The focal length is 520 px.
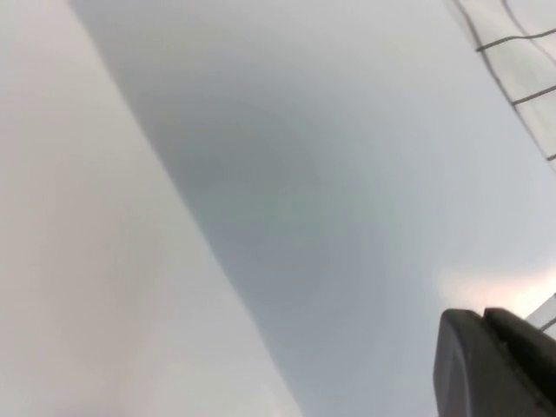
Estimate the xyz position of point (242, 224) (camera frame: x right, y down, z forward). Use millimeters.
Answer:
(-17, 5, 271)

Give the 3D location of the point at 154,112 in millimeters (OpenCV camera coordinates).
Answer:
(-63, -54, 275)

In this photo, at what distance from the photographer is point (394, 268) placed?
0.941 ft

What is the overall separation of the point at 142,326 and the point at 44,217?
63mm

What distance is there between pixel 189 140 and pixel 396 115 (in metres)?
0.130

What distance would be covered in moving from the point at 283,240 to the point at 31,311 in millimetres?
122

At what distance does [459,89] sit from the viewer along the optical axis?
1.135 ft

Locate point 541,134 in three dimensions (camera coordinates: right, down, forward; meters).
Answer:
(0.182, -0.055, 0.360)

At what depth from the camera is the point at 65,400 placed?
0.212m

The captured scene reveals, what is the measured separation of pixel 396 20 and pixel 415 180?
0.116 metres

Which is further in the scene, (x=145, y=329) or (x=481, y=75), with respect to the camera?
(x=481, y=75)

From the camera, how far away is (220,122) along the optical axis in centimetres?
28.7

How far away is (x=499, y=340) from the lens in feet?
0.309

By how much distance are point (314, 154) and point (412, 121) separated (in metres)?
0.073

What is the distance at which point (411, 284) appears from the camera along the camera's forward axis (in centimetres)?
28.6

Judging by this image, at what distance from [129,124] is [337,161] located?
11.5cm

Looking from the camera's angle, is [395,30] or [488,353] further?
[395,30]

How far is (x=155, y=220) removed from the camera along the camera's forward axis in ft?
0.819

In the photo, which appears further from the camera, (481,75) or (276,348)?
(481,75)

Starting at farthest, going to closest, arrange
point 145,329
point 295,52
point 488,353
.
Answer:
1. point 295,52
2. point 145,329
3. point 488,353

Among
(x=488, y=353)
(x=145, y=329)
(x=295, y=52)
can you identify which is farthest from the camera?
(x=295, y=52)

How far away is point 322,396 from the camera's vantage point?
25.3cm

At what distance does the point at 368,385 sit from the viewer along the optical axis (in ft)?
0.857
